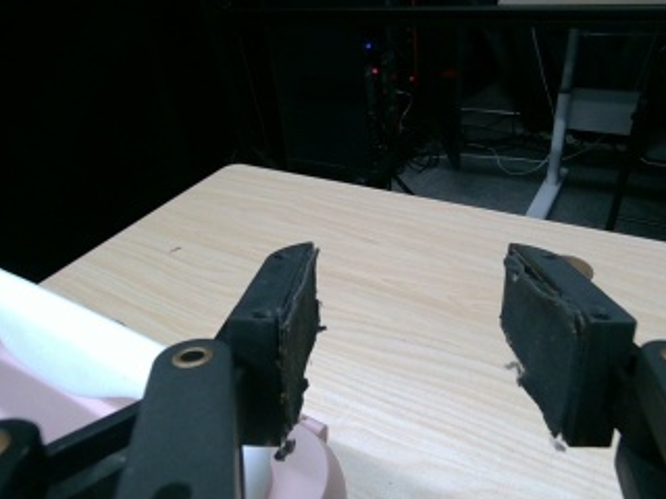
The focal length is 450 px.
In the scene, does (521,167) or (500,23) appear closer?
(500,23)

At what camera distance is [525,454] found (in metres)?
0.30

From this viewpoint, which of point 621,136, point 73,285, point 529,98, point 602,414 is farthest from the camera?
point 529,98

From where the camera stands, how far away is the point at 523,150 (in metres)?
1.97

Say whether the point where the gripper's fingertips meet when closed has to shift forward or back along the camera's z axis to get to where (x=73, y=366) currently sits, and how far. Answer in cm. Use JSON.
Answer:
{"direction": "forward", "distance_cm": 6.6}

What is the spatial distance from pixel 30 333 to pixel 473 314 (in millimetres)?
342

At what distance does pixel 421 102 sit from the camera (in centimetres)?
197.8

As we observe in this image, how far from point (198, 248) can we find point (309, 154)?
4.145ft

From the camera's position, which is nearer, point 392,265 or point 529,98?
point 392,265

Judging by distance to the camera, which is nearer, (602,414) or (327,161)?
(602,414)

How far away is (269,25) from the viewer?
1.47m

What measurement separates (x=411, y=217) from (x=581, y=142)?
155.6cm

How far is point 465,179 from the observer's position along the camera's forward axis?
72.34 inches

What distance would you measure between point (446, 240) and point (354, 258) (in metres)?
0.11

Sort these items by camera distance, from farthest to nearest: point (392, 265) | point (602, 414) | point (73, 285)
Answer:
1. point (73, 285)
2. point (392, 265)
3. point (602, 414)

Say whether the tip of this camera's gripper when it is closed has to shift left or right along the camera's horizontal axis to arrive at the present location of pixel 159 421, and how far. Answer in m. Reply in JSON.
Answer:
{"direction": "left", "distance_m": 0.040}

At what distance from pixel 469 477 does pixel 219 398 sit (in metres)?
0.29

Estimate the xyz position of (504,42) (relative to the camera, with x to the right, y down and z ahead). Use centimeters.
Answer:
(72.8, -87.9, 185.3)

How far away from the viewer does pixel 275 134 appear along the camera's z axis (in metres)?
1.72

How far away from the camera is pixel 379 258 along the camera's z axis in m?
0.51

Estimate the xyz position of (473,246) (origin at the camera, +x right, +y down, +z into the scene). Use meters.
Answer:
(0.159, -0.004, 0.499)

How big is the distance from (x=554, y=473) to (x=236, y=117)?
4.917ft

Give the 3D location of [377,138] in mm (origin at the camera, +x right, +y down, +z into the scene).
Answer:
(183, -450, 1819)

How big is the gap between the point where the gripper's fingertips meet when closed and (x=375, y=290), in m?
0.36

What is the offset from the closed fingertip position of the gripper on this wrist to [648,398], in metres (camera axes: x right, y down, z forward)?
(0.025, 0.014, -0.053)

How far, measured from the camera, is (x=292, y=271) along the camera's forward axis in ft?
0.29

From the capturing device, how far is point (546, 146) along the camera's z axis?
195.4cm
